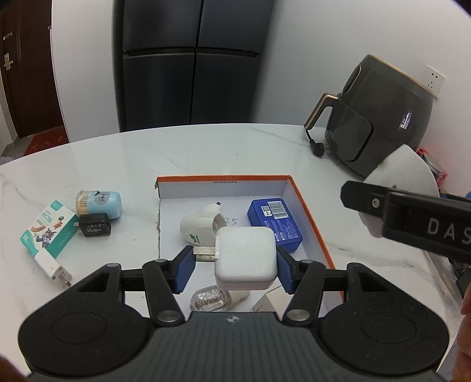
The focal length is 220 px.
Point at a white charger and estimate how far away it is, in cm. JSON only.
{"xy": [245, 259], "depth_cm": 12.8}
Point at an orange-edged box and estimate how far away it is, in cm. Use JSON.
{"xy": [306, 212], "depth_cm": 33.3}
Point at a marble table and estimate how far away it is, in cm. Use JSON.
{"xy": [117, 164], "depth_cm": 40.4}
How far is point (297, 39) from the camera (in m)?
0.890
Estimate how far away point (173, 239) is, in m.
0.314
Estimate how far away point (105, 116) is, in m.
1.042
